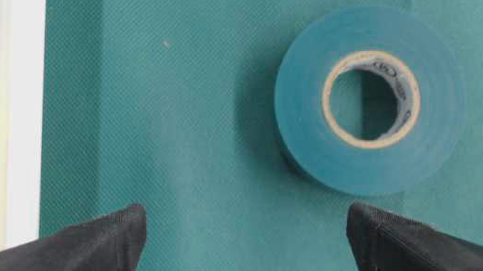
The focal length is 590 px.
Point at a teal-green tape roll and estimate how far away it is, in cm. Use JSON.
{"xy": [385, 42], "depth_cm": 21.8}
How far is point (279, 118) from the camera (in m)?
0.214
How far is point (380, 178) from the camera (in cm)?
21.6
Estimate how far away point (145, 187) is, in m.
0.229
